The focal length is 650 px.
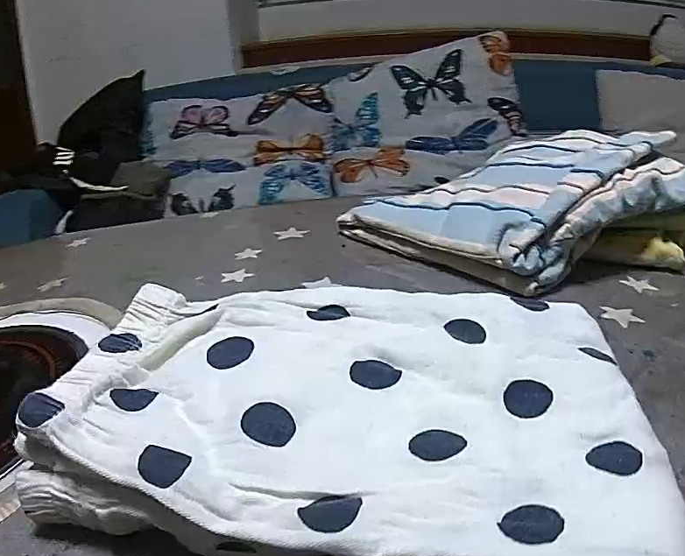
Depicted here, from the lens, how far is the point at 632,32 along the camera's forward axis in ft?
8.17

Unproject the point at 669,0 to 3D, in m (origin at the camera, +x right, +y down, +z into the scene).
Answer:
(1.441, -1.386, 2.570)

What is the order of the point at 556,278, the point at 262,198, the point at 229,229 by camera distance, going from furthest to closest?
the point at 262,198, the point at 229,229, the point at 556,278

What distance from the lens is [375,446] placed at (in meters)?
0.24

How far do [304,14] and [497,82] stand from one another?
3.439 ft

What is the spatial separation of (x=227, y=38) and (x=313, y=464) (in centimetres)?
228.3

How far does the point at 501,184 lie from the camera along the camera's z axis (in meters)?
0.48

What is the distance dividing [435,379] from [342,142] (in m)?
1.81

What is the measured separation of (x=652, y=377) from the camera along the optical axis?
31.6 centimetres

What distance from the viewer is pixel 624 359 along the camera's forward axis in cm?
33.6

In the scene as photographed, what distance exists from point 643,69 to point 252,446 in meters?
2.20

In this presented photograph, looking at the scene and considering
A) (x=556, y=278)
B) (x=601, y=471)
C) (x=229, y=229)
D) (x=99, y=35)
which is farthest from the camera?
(x=99, y=35)

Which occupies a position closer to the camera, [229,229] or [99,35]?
[229,229]

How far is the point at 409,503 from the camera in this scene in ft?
0.68

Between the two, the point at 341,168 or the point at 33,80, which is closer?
the point at 341,168

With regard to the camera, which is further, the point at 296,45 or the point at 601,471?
the point at 296,45

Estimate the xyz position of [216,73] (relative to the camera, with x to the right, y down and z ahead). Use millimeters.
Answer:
(-473, -776, 2313)

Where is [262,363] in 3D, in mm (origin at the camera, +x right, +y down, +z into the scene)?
(-35, 37, 283)

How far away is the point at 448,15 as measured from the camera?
100.94 inches

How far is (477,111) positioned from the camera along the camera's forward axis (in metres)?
1.98

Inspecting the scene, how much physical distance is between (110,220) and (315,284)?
1.41m

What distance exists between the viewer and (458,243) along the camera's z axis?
448mm

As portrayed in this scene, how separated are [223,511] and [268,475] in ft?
0.07
